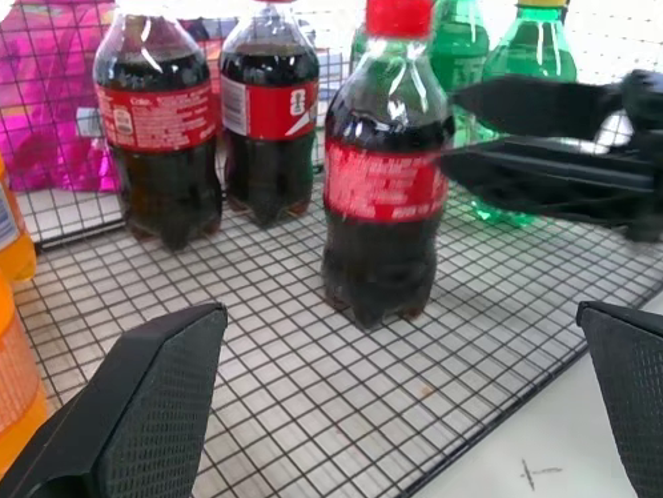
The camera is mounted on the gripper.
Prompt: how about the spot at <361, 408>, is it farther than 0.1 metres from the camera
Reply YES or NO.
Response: YES

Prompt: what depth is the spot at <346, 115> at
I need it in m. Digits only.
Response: 0.227

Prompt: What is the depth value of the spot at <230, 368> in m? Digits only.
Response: 0.250

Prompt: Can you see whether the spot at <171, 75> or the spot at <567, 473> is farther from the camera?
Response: spot at <171, 75>

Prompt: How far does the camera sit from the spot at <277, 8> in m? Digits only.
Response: 0.310

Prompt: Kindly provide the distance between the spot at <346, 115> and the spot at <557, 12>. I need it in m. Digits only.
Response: 0.178

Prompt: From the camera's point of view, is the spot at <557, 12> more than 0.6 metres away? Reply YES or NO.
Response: NO

